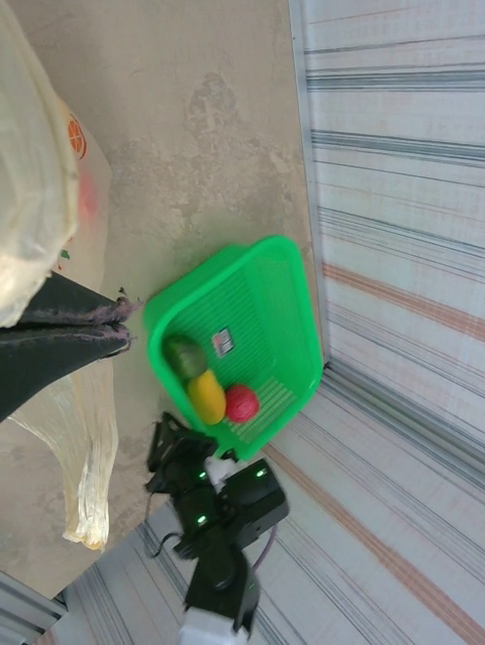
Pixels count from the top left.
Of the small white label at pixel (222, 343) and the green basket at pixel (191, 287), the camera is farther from the small white label.
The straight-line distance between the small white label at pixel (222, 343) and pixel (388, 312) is 326 millimeters.
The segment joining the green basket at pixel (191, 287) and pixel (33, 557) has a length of 499 millimeters.
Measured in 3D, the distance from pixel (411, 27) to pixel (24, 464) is 742 millimeters.
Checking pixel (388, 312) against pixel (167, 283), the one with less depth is pixel (167, 283).
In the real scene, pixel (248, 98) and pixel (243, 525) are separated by 538 millimeters, point to point.
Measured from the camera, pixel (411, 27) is 463 millimeters away.
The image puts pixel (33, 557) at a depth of 608 millimeters.
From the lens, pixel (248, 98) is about 531 millimeters away.
